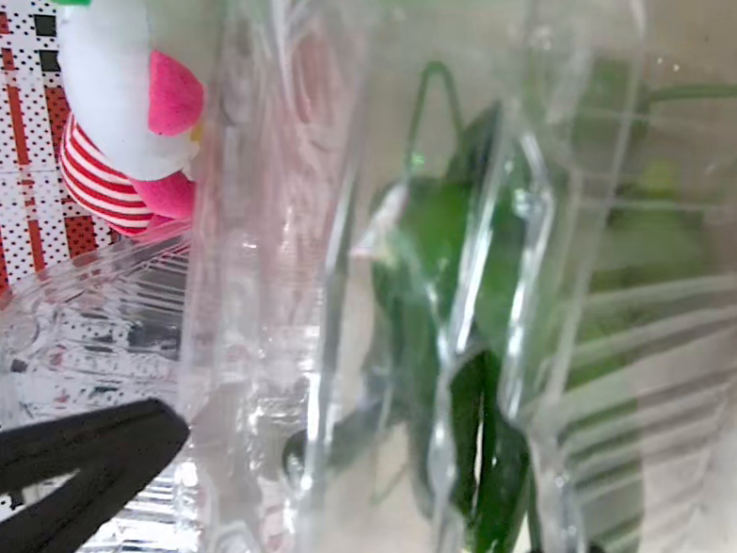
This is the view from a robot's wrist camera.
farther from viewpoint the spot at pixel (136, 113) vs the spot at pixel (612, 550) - the spot at pixel (136, 113)
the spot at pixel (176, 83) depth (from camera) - 37.8 centimeters
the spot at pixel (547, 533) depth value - 9.3 centimeters
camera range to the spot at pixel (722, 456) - 12.6 centimeters
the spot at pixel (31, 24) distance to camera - 70.1 centimeters
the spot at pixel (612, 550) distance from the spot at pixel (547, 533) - 2.7 centimeters
